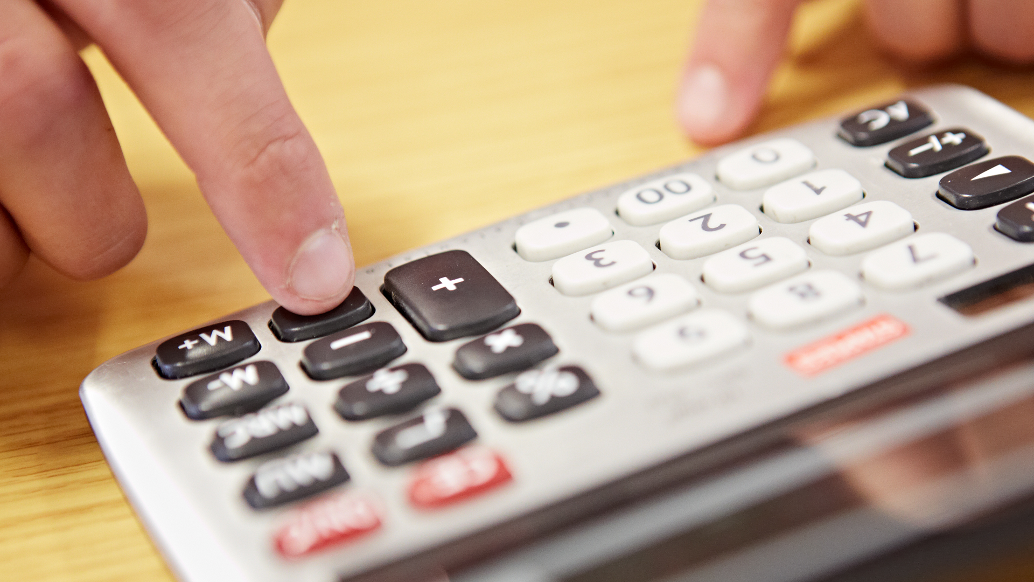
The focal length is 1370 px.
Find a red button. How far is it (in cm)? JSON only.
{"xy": [457, 477], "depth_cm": 14.5}
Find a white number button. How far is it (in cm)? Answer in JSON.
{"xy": [689, 340], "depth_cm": 15.9}
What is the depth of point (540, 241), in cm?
18.0
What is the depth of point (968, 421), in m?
0.15
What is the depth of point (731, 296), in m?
0.17
